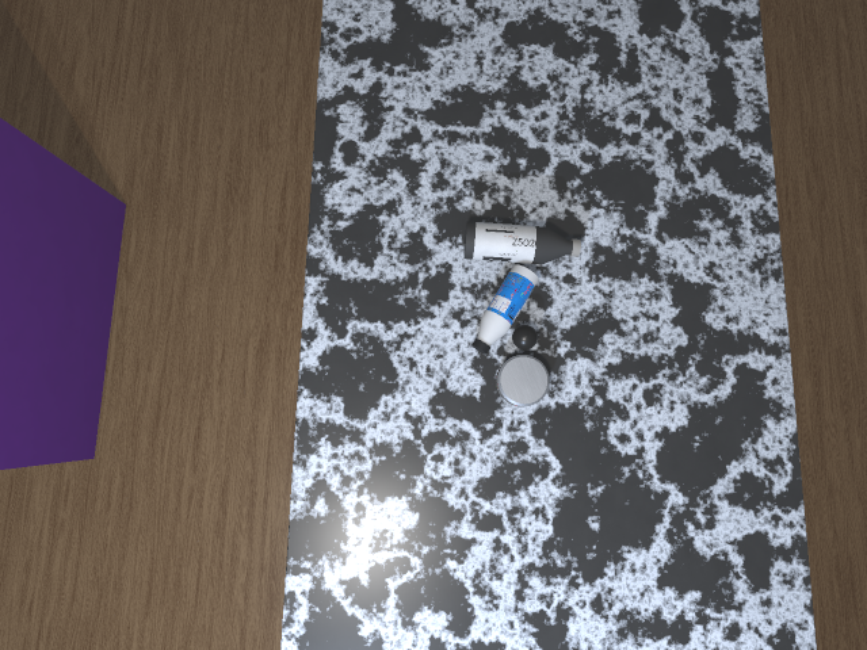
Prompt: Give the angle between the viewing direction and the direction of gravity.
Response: 10 degrees

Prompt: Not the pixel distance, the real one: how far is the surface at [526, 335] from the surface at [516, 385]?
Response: 8.4 cm

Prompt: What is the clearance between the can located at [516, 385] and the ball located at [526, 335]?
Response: 0.9 cm

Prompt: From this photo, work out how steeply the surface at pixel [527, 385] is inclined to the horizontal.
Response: 0 degrees

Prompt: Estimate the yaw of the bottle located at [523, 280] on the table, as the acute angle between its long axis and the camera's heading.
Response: 32 degrees

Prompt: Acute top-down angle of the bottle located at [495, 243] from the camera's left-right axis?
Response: 4 degrees

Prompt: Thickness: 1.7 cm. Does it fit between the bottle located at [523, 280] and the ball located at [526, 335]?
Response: No

